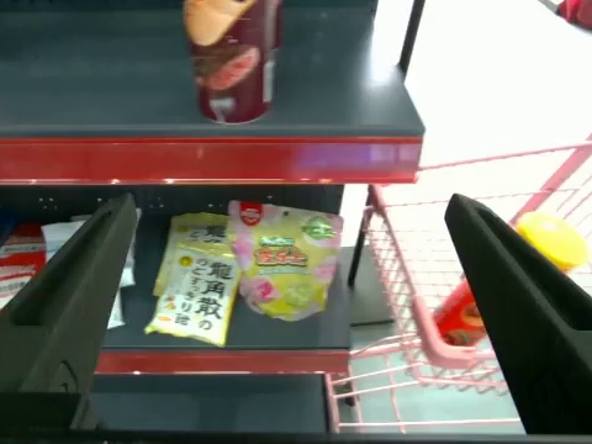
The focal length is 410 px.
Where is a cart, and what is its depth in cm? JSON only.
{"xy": [442, 350], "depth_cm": 42.4}
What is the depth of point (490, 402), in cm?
106.4
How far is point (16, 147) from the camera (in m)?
0.35
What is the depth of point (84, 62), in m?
0.45
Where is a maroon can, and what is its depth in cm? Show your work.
Position in the image: (232, 56)
Edge pixels: (194, 62), (274, 62)
Span in pixels = 274 - 194 = 80 px
Actual span ~ 6.2 cm
Depth = focal length * actual span / span in pixels = 410 * 6.2 / 80 = 31.8 cm
